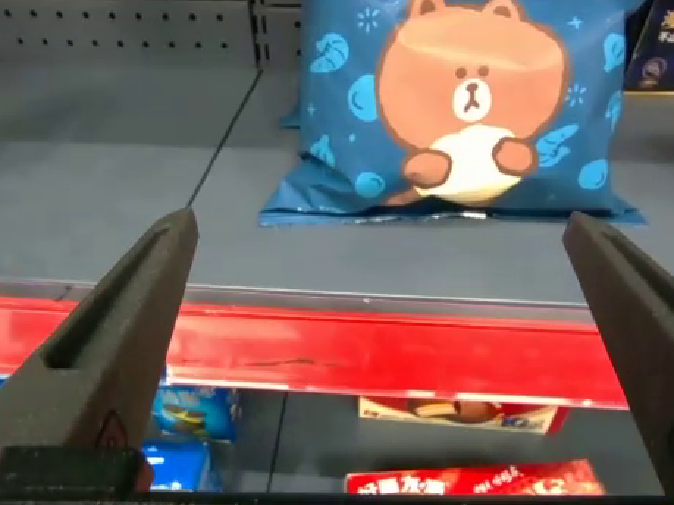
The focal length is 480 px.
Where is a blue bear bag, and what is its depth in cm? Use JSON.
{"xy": [461, 102], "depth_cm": 24.3}
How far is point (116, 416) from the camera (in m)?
0.08
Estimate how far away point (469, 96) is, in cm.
24.2
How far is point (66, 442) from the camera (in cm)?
6.3
